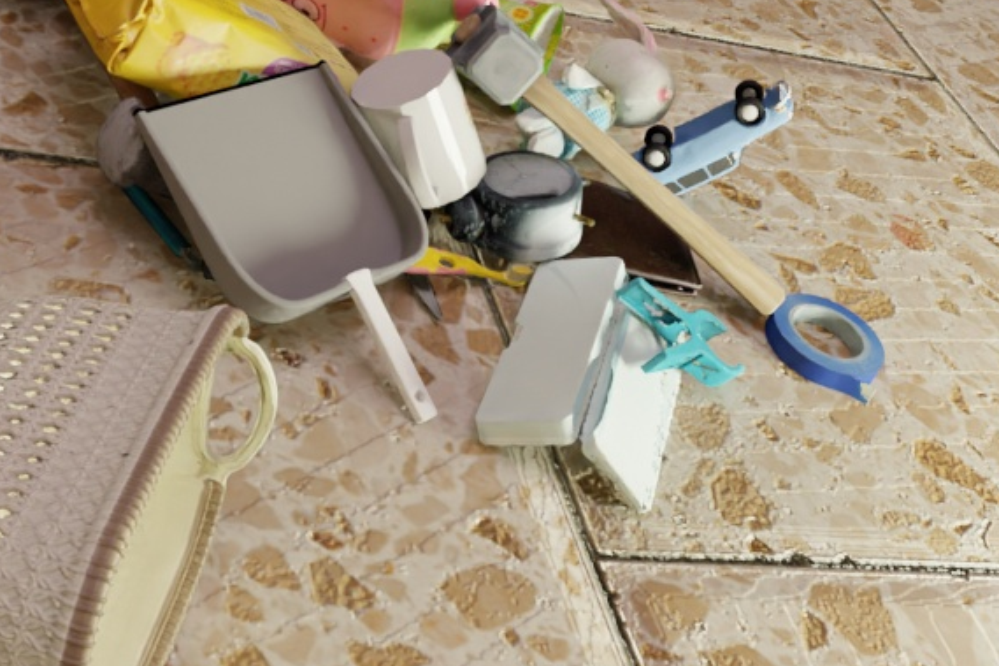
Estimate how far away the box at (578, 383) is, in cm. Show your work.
Edges: (617, 257), (539, 447)
True size ≈ 13.8 cm
Apparent size = √((617 - 539)² + (447 - 257)²) = 205 px
Focal length ≈ 1610 px
Distance from the camera = focal length × true size / apparent size = 1610 × 13.8 / 205 = 108.4 cm
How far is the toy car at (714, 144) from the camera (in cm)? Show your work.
Edges: (643, 167), (792, 93)
True size ≈ 13.6 cm
Apparent size = √((792 - 643)² + (167 - 93)²) = 166 px
Distance from the camera = focal length × true size / apparent size = 1610 × 13.6 / 166 = 131.9 cm
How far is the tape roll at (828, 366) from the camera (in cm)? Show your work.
Edges: (768, 316), (880, 370)
True size ≈ 9.5 cm
Apparent size = √((880 - 768)² + (370 - 316)²) = 124 px
Distance from the camera = focal length × true size / apparent size = 1610 × 9.5 / 124 = 123.3 cm
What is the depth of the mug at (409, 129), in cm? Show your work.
Edges: (384, 58), (469, 193)
True size ≈ 11.4 cm
Apparent size = √((469 - 384)² + (193 - 58)²) = 160 px
Distance from the camera = focal length × true size / apparent size = 1610 × 11.4 / 160 = 114.7 cm
